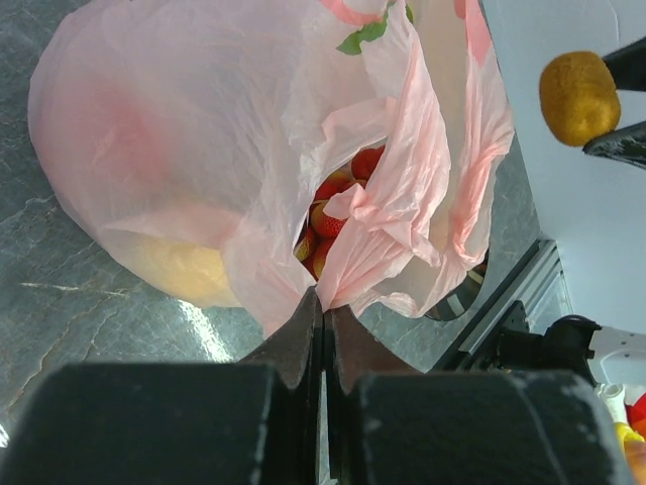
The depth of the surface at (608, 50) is 61 cm.
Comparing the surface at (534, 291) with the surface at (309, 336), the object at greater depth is the surface at (534, 291).
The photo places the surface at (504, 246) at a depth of 69 cm.
